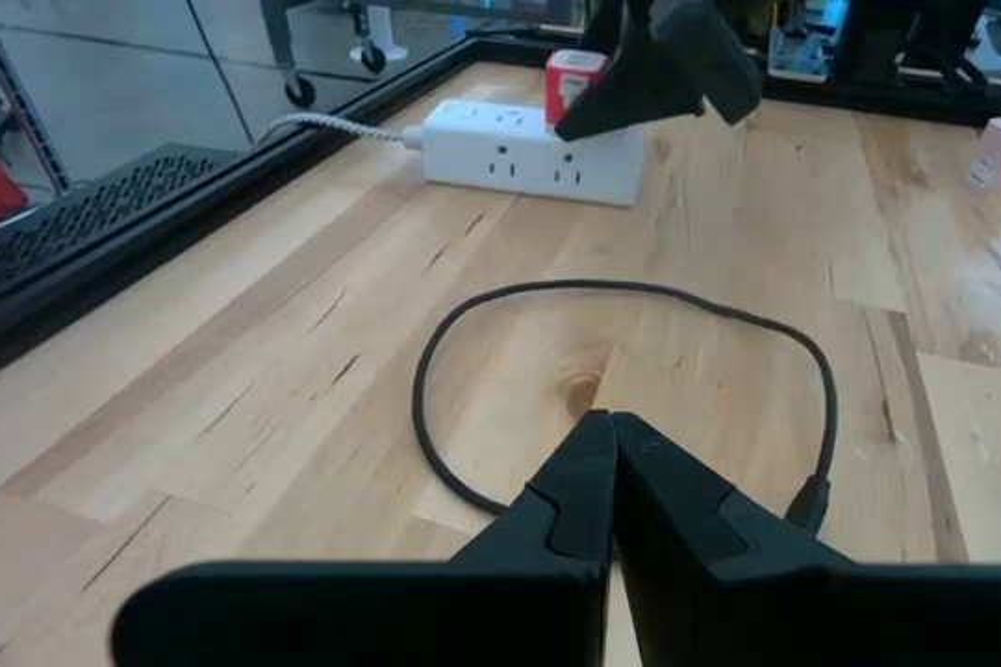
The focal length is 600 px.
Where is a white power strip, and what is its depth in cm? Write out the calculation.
Location: (486, 141)
Edges: (404, 134), (642, 164)
Apparent size = sqrt((642 - 404)**2 + (164 - 134)**2) = 240 px
True size ~ 15.3 cm
Distance = focal length * true size / apparent size = 600 * 15.3 / 240 = 38.2 cm
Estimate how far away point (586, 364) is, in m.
0.255
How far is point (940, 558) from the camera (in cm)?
18.9
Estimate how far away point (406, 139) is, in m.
0.385
